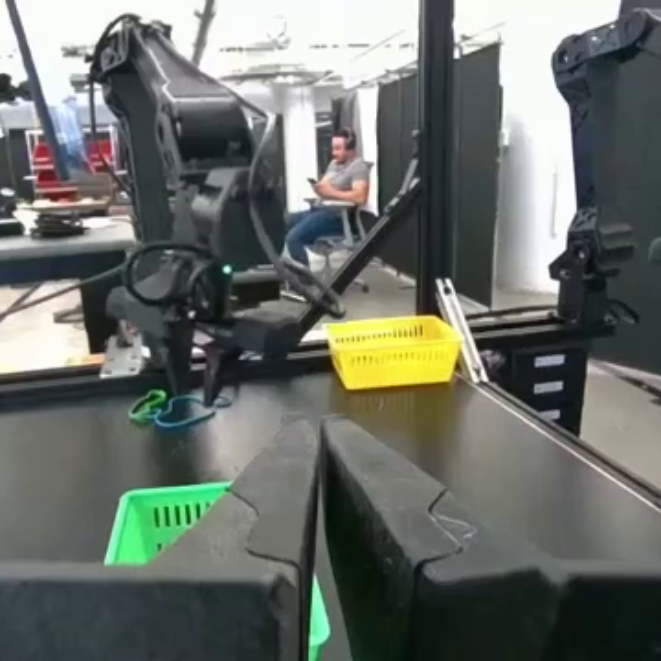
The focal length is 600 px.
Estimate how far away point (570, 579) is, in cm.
3.5
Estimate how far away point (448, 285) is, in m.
0.80
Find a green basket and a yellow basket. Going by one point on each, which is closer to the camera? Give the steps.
Green basket: at (162, 511), depth ~ 40.5 cm
Yellow basket: at (399, 349), depth ~ 70.2 cm
Compare the depths: 40.5 < 70.2
Answer: green basket
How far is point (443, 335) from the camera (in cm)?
75.4
